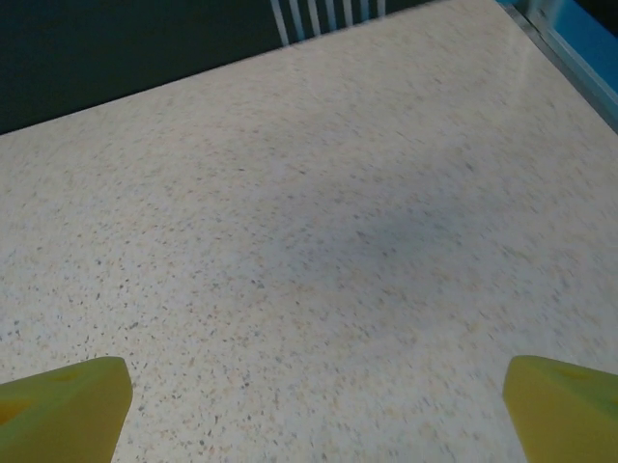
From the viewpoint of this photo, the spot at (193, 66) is 425 mm away.
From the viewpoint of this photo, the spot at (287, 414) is 234 mm away.
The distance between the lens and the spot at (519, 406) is 88 mm.
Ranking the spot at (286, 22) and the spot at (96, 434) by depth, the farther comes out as the spot at (286, 22).
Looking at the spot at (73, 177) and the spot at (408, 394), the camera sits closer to the spot at (408, 394).
